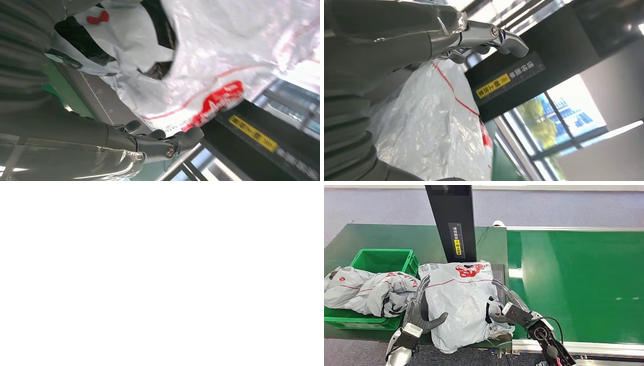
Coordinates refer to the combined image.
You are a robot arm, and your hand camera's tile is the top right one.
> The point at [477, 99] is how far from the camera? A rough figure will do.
approximately 32 centimetres
